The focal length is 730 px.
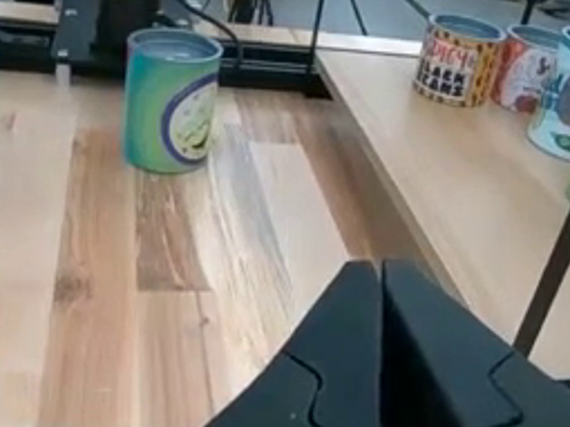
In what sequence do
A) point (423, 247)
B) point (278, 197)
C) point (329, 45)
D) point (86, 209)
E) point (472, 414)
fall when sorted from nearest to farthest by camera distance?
point (472, 414), point (423, 247), point (86, 209), point (278, 197), point (329, 45)

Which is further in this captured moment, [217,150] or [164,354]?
[217,150]

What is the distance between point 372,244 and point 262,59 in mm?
287

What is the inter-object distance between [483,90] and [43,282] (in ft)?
1.265

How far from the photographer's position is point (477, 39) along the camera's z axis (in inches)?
22.22

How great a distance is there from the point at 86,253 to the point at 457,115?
31.5cm

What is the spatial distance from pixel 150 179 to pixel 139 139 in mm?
29

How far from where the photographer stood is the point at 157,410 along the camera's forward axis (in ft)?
1.107

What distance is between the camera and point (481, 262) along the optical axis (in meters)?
0.402

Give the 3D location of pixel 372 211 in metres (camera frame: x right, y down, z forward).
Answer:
(0.063, -0.002, 0.515)

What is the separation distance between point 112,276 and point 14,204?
0.094 m

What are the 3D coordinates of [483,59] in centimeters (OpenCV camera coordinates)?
(16.3, -12.6, 57.6)

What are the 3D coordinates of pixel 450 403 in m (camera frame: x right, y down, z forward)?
(0.015, 0.017, 0.065)

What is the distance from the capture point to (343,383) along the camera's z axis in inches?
2.65

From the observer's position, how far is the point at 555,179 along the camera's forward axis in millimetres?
502

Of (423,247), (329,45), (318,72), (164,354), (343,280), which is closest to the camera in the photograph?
(343,280)

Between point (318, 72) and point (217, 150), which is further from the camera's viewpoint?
point (318, 72)

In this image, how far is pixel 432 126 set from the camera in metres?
0.548

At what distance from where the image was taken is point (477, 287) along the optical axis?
380 millimetres

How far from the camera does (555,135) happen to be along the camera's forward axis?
533mm

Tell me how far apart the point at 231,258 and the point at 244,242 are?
0.019m

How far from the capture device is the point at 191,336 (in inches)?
15.01

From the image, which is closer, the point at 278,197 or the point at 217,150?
the point at 278,197
